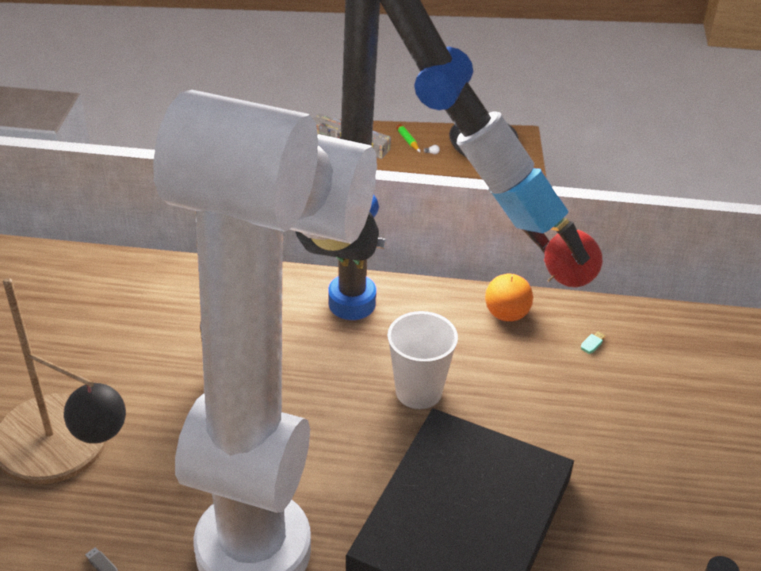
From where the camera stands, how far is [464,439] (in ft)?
4.42

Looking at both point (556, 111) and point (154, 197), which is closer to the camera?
point (154, 197)

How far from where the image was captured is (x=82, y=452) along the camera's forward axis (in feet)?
4.43

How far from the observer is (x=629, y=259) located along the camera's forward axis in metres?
1.66

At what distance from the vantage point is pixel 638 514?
1.32 meters

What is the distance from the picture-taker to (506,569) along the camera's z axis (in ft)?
3.98

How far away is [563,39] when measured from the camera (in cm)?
374.0

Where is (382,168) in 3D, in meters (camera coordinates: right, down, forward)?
(0.004, -0.258, 2.428)

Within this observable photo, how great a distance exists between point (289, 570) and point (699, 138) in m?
2.48

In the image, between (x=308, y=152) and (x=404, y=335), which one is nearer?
(x=308, y=152)

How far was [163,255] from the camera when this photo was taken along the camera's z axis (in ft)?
5.39

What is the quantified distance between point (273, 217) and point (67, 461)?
58.9 centimetres

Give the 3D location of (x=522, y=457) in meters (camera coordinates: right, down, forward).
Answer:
(0.172, 0.207, 1.329)

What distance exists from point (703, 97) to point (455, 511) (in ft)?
8.41

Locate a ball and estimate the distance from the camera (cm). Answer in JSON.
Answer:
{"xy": [94, 413], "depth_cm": 117.8}

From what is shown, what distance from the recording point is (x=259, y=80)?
3506 millimetres

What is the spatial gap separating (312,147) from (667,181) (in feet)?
7.83

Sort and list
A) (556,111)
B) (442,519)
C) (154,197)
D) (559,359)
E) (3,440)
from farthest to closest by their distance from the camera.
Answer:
1. (556,111)
2. (154,197)
3. (559,359)
4. (3,440)
5. (442,519)
